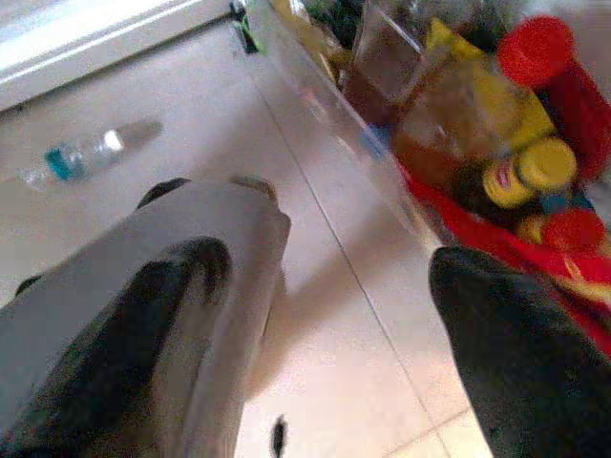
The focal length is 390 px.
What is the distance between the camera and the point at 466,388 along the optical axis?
0.085 meters

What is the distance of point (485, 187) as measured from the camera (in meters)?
0.299

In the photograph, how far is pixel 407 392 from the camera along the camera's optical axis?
1.835ft

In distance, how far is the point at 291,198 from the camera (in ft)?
1.941

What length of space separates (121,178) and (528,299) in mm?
605

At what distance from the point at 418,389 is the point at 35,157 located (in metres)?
0.661

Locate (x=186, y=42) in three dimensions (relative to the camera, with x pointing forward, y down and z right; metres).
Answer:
(0.588, -0.278, -0.183)

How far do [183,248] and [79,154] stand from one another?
0.585 meters

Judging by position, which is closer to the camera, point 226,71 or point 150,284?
point 150,284

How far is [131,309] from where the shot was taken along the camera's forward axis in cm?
6.7

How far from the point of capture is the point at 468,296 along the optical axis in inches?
3.17

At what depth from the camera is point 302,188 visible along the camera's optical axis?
0.592 metres

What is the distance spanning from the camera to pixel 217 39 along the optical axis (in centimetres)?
59.1

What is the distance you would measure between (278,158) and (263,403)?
1.199 ft

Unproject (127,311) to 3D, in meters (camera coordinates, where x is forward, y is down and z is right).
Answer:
(0.067, 0.015, -0.031)

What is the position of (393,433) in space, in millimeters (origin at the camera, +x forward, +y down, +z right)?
(557, 303, 127)

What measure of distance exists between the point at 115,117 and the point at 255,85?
21.5 centimetres

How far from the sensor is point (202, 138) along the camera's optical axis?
1.933 feet

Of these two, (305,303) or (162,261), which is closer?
(162,261)

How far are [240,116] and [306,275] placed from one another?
0.862 feet

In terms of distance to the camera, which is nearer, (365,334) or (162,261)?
(162,261)
